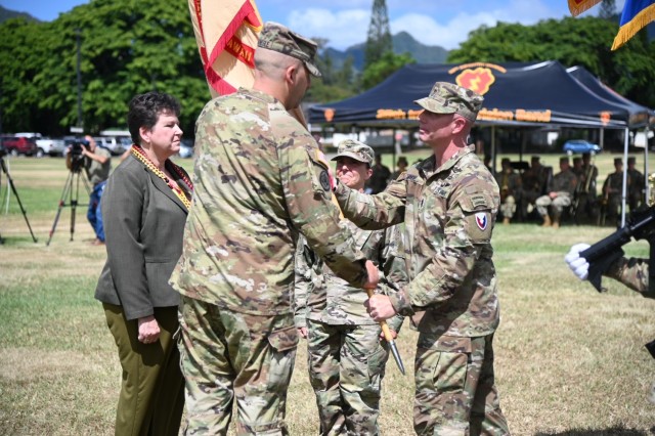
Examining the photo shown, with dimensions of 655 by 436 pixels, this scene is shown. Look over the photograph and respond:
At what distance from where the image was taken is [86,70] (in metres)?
63.8

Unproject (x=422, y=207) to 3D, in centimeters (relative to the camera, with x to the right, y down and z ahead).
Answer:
(49, -6, 418)

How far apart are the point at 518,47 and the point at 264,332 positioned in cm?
7448

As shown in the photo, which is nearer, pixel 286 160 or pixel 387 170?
pixel 286 160

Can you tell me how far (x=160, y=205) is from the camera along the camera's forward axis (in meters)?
4.33

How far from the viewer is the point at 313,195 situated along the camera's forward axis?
11.1 feet

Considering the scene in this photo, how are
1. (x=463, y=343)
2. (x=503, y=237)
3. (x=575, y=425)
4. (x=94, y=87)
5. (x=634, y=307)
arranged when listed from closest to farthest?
1. (x=463, y=343)
2. (x=575, y=425)
3. (x=634, y=307)
4. (x=503, y=237)
5. (x=94, y=87)

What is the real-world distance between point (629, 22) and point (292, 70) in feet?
10.1

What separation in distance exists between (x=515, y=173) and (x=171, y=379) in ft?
56.8

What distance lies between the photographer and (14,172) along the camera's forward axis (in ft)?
126

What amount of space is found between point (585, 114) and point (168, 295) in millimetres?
14546

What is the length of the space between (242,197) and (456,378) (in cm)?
148

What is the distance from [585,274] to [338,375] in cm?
183

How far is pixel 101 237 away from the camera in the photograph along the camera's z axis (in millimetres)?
14547

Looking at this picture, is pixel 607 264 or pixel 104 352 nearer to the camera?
pixel 607 264

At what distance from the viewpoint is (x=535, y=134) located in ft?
246

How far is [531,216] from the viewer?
20.6 m

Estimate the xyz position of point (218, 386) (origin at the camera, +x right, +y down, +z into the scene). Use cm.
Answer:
(-49, 75, 356)

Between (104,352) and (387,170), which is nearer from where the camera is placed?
(104,352)

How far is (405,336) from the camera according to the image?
8.40 metres

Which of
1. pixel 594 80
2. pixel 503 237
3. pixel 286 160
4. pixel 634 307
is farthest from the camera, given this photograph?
pixel 594 80

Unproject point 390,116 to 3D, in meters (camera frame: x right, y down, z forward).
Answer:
(1.43, -2.31, 18.11)

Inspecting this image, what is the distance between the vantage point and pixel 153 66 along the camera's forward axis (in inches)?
2438
